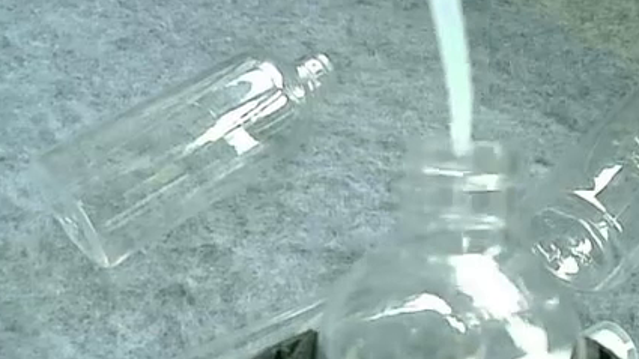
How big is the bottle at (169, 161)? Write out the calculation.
True span: about 11.7 cm
Edge pixels: (59, 219), (322, 82)
Span in the image = sqrt((322 - 59)^2 + (219 - 82)^2) = 297 px
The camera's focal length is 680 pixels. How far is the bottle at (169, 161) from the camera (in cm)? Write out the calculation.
Depth = focal length * true span / span in the image = 680 * 11.7 / 297 = 26.8 cm
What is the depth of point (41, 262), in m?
0.22
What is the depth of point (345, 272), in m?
0.23
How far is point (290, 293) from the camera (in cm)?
22.2
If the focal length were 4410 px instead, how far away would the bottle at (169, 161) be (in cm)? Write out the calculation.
Depth = focal length * true span / span in the image = 4410 * 11.7 / 297 = 173.7 cm
